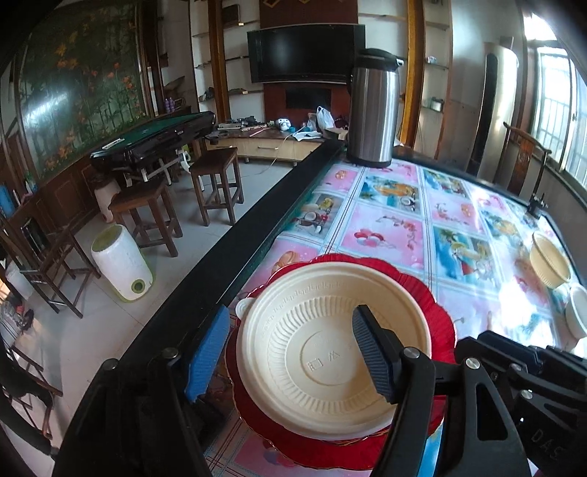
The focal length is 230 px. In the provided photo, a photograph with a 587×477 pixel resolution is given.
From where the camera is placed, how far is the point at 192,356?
0.234 ft

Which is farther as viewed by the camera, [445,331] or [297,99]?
[297,99]

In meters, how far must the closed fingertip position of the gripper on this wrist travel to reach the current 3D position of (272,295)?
0.046

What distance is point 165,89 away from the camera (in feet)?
7.205

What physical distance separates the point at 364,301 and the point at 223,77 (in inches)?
116.81

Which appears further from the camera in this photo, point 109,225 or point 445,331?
point 109,225

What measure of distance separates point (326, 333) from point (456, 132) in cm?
249.9

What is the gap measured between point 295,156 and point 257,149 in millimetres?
433

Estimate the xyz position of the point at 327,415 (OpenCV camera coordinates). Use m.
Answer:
(0.024, 0.110, 0.119)

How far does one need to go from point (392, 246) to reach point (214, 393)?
29.4 cm

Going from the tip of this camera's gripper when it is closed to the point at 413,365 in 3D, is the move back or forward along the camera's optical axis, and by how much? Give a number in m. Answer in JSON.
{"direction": "back", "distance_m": 0.065}

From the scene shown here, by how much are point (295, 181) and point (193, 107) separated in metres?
3.044

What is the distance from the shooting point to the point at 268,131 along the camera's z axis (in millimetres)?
2235

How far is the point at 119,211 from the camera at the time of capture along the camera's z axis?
1072 millimetres

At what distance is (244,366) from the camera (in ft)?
0.428

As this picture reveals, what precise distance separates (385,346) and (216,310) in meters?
0.081

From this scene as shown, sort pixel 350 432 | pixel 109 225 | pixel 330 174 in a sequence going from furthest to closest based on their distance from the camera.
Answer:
pixel 109 225 > pixel 330 174 > pixel 350 432

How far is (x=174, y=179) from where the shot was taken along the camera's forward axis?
2.218m

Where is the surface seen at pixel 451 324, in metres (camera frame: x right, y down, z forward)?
(0.150, 0.071, 0.164)

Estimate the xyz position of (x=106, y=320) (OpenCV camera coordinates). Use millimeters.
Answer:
(-1113, 431, 971)

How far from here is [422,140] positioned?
1.786 meters

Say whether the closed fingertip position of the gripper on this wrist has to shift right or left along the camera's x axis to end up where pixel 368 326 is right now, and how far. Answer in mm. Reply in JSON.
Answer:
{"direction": "right", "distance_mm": 36}

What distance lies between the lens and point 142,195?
3.628 feet

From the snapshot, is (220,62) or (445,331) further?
(220,62)

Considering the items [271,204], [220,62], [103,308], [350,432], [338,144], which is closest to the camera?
[350,432]

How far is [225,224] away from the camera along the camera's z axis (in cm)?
158.2

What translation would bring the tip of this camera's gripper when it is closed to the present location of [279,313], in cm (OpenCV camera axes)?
(-1.0, 1.7, 4.7)
